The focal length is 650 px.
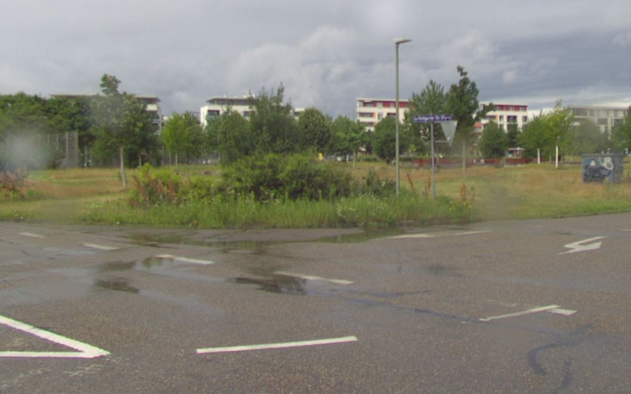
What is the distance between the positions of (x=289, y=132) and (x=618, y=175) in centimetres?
1894

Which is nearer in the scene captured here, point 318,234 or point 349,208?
point 318,234

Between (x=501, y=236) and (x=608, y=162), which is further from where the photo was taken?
(x=608, y=162)

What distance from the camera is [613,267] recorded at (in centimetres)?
976

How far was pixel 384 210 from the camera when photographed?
59.7ft

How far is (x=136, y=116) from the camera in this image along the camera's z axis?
32.7 meters

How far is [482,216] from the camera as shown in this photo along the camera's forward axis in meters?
18.7

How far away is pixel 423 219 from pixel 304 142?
239 inches

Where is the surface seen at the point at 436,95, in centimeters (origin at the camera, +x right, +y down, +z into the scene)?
(959, -784, 5066)

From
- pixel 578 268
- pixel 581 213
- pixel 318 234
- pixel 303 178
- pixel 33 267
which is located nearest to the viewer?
pixel 578 268

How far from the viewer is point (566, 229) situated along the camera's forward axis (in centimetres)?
1634

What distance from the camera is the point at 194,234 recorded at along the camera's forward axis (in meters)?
17.8

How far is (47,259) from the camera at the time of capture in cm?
1230

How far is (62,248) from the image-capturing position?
1374 centimetres

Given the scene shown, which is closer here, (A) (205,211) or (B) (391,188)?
(A) (205,211)

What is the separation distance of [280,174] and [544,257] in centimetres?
1008

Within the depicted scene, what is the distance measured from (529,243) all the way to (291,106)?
1066 centimetres

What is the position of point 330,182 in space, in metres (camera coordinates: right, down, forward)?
(0.45, -0.44, 19.61)

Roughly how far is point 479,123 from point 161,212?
78.3 ft

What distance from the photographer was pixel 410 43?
19181 millimetres

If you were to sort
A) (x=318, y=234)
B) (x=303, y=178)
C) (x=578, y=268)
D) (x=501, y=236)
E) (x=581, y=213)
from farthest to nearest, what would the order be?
(x=581, y=213)
(x=303, y=178)
(x=318, y=234)
(x=501, y=236)
(x=578, y=268)

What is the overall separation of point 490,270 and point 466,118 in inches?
1128

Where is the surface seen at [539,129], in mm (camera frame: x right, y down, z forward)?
(25560, -7519, 72961)
